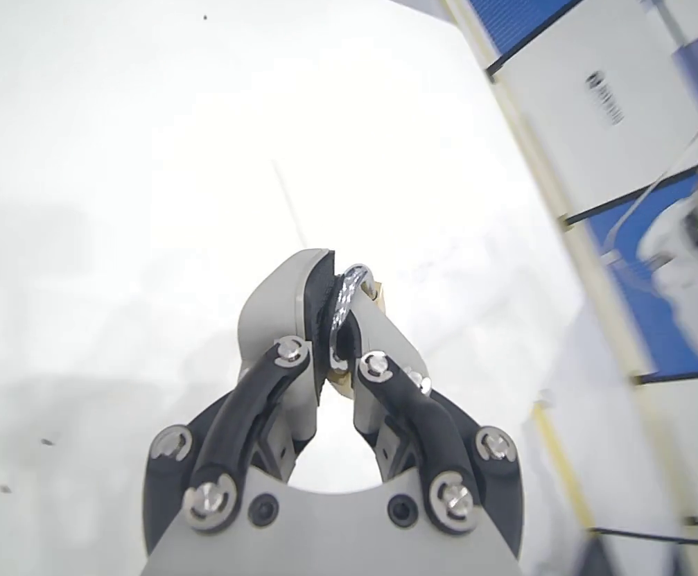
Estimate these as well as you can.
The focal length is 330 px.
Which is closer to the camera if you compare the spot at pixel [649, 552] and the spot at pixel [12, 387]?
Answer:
Of the two, the spot at pixel [649, 552] and the spot at pixel [12, 387], the one nearest the camera is the spot at pixel [12, 387].
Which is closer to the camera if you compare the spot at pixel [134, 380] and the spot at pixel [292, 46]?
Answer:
Of the two, the spot at pixel [134, 380] and the spot at pixel [292, 46], the one nearest the camera is the spot at pixel [134, 380].
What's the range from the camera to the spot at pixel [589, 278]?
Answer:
The range from the camera to the spot at pixel [589, 278] is 259 centimetres.
